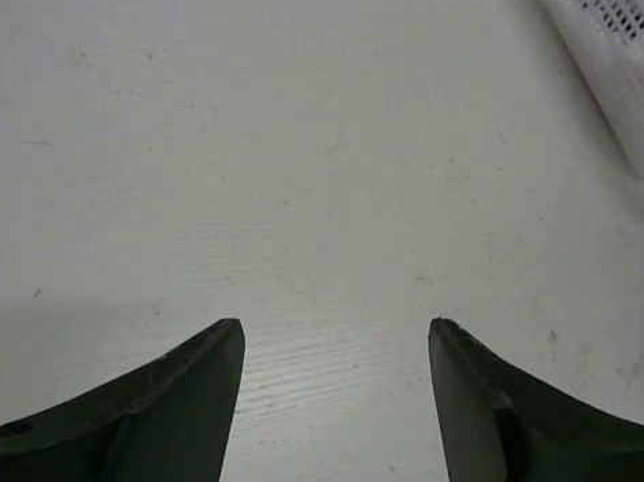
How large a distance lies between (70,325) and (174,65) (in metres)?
0.19

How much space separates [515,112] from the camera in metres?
0.51

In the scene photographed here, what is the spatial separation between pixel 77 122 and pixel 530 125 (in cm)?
39.4

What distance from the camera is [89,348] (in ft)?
0.83

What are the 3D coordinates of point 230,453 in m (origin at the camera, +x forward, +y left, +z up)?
(0.256, 0.044, -0.104)

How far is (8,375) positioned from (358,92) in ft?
1.00

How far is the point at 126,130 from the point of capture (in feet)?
1.05

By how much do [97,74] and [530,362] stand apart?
1.105 ft

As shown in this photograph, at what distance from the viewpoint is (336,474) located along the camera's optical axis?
27.1 cm

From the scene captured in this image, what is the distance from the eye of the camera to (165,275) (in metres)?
0.29

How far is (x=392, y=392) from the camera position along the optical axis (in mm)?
307

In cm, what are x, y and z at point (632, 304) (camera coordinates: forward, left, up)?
(44.2, -26.8, -5.5)

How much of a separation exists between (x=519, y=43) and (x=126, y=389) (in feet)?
1.94

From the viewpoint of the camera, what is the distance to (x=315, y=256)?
13.04 inches

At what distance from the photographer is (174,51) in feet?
1.20

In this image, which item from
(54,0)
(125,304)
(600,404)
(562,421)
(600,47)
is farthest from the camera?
(600,47)

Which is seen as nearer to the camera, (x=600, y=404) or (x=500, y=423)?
(x=500, y=423)

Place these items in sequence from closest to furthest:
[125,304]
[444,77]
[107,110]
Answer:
[125,304]
[107,110]
[444,77]

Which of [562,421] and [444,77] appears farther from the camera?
[444,77]

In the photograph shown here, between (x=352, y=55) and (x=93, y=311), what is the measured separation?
0.29 m

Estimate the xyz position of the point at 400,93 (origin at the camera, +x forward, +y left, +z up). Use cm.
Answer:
(44.5, -6.5, 12.1)

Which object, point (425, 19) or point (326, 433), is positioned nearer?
point (326, 433)

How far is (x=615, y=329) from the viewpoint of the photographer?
1.373 feet
